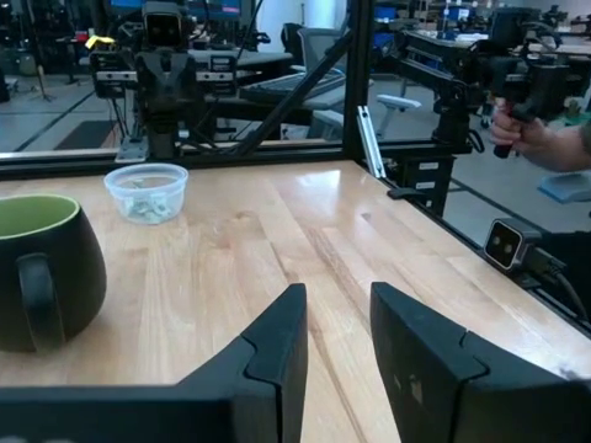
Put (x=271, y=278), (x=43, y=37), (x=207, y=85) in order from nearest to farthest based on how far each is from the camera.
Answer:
1. (x=271, y=278)
2. (x=207, y=85)
3. (x=43, y=37)

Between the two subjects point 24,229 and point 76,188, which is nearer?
point 24,229

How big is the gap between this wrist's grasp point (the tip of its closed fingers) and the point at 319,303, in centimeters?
28.1

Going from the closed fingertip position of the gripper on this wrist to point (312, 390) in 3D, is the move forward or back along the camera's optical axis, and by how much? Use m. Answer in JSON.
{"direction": "forward", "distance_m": 0.180}

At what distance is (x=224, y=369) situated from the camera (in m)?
0.062

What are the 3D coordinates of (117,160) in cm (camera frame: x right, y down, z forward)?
(-31.8, -10.9, 71.5)

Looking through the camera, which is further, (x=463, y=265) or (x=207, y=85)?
(x=207, y=85)

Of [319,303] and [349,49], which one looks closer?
[319,303]

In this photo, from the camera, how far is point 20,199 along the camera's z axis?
334 mm

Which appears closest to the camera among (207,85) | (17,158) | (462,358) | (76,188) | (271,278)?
(462,358)

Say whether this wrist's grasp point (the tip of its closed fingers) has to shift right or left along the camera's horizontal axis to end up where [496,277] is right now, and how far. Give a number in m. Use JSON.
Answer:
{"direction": "right", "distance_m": 0.211}

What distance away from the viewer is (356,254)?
47.5 cm

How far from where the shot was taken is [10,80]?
172.24 inches

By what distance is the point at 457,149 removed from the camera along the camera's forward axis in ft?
2.940

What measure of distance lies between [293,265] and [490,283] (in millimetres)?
214

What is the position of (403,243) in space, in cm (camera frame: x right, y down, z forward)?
(13.6, 2.7, 50.1)

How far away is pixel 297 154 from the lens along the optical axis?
79.9cm

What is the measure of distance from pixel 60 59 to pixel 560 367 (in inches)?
209.36

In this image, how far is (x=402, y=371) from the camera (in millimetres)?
81

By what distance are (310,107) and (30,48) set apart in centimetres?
462.3

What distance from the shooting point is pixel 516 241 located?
42.9 centimetres

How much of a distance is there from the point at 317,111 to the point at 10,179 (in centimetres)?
69.4

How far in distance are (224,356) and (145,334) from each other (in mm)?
305

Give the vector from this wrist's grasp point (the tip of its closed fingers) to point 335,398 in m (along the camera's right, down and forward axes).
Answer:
(0.018, 0.107, 0.175)

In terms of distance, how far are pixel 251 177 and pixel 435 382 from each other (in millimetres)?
665

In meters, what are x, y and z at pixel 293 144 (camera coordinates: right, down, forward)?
(-0.004, -0.163, 0.850)

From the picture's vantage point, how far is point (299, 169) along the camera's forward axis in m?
0.767
